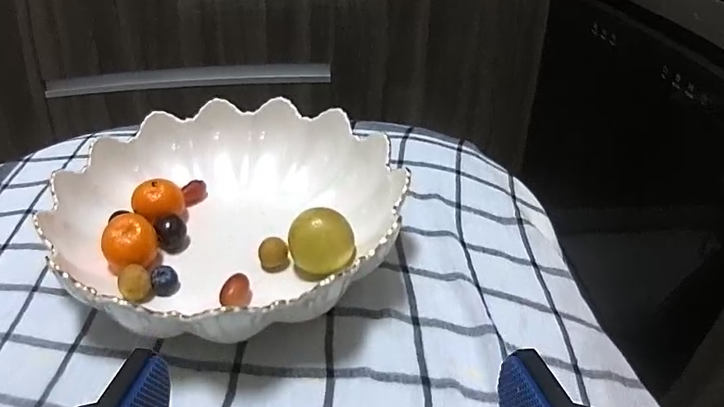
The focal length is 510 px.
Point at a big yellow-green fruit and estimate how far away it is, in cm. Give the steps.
Location: (319, 238)
Edge pixels: (289, 247), (353, 234)
Size in the image = √((353 − 289)² + (247 − 234)²) = 65 px
Actual size ≈ 4.6 cm
Depth = focal length × actual size ÷ size in the image = 510 × 4.6 ÷ 65 = 36.1 cm
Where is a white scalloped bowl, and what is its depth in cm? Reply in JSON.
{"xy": [269, 164], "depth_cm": 47.3}
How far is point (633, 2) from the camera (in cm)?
55.7
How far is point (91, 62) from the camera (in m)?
0.874
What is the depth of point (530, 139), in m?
0.952
